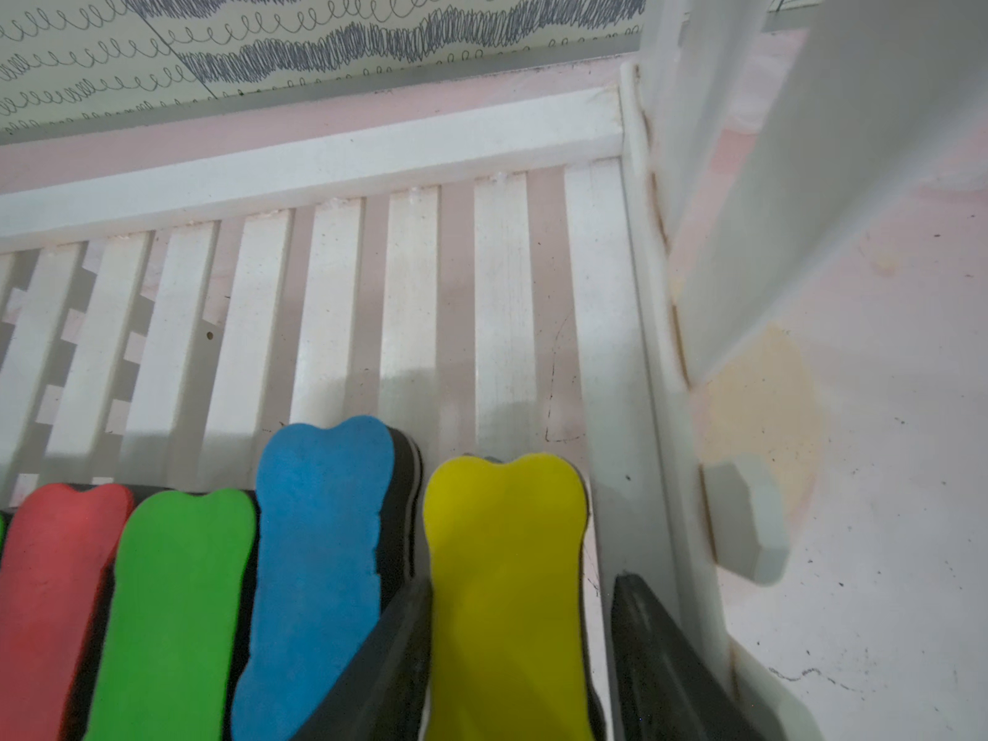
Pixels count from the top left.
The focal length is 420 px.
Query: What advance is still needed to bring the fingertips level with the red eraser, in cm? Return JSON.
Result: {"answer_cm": 1.2}
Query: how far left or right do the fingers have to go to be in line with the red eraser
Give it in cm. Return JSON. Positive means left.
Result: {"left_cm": 12.4}
